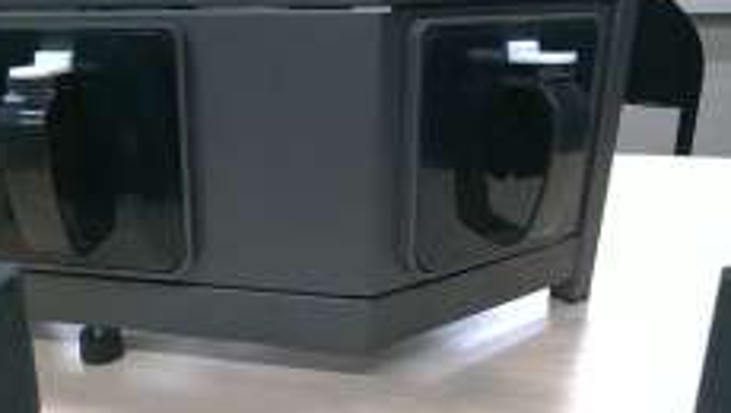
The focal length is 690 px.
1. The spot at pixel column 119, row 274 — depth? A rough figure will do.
about 24 centimetres
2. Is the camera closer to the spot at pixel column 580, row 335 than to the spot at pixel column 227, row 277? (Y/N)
N
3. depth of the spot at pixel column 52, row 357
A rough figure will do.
about 25 centimetres
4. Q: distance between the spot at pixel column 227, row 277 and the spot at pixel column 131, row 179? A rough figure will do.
about 5 centimetres
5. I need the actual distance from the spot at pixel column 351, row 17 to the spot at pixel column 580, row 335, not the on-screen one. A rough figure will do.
about 16 centimetres
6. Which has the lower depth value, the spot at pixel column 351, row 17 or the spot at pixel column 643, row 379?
the spot at pixel column 351, row 17
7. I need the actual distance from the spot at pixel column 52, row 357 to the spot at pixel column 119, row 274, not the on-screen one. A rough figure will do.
about 5 centimetres
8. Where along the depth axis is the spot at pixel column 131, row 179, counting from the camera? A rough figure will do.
about 22 centimetres
